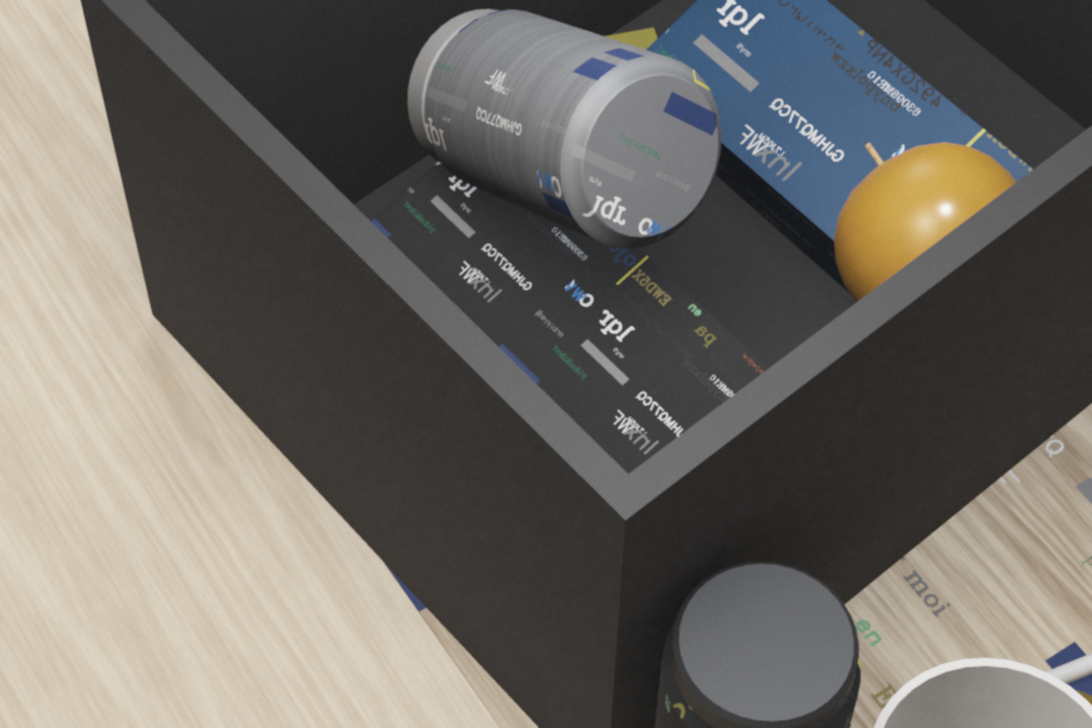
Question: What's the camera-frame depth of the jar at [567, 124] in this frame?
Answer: 86.1 cm.

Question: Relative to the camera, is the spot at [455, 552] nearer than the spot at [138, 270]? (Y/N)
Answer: Y.

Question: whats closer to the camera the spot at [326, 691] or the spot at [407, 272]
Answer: The spot at [407, 272].

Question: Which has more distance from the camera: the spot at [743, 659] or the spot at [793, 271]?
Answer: The spot at [793, 271].

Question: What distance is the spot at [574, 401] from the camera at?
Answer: 94.2 cm.

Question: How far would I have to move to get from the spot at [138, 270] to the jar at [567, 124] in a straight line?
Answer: 28.7 cm.

